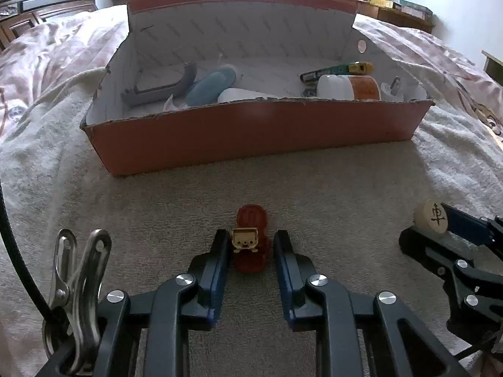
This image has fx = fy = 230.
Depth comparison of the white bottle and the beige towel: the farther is the white bottle.
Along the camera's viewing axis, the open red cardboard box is 14.2 cm out.
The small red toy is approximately 1.9 cm in width.
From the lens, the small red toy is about 11.1 cm away.
